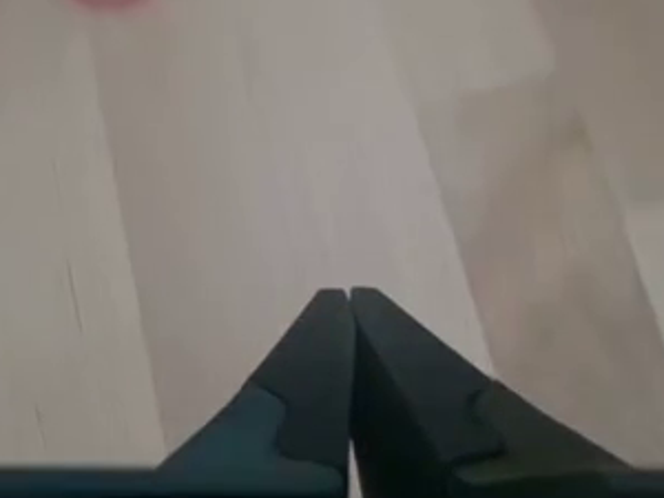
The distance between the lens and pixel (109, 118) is 216mm.
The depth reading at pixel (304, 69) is 222mm.
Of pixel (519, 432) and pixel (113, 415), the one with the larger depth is pixel (113, 415).
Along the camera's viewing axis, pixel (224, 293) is 205mm out.
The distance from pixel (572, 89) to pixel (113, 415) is 165mm.
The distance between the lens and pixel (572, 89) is 223mm.
